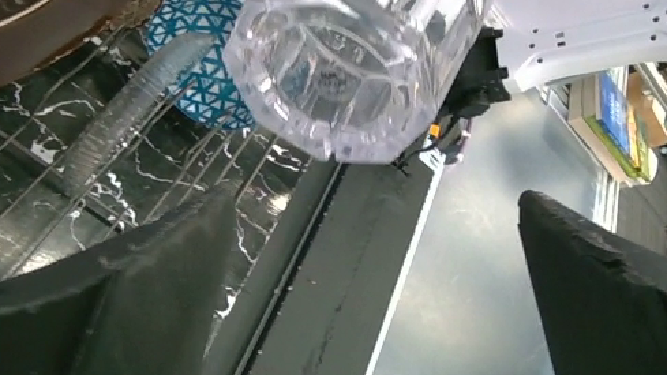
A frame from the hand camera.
**Question:** Is the pixel column number of the small blue patterned bowl at [206, 10] lower than that of the image's centre column?
**Answer:** yes

**Question:** Would the small blue patterned bowl at [206, 10] get closer to the centre if the camera's view shifted left?
**Answer:** yes

**Question:** Which direction of camera yaw, right or left, would bring the dish rack at [15, 221] closer to the middle of the image?
**Answer:** left

